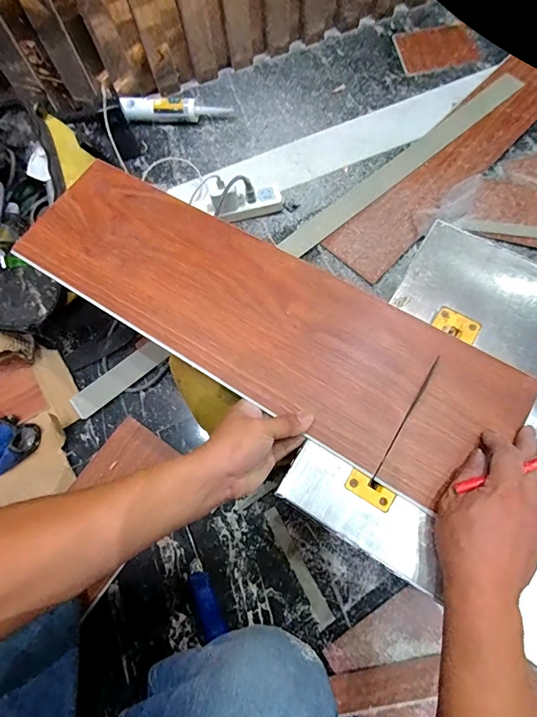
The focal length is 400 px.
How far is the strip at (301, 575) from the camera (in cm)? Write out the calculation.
Endpoints: (269, 509), (328, 625)
True size ≈ 21.1 cm
Size in the image = √((328 − 269)² + (625 − 509)²) = 130 px
Distance from the camera = focal length × true size ÷ size in the image = 400 × 21.1 ÷ 130 = 64.9 cm
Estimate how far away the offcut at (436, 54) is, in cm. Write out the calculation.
Endpoints: (397, 55), (475, 42)
True size ≈ 20.3 cm
Size in the image = √((475 − 397)² + (55 − 42)²) = 79 px
Distance from the camera = focal length × true size ÷ size in the image = 400 × 20.3 ÷ 79 = 102.8 cm
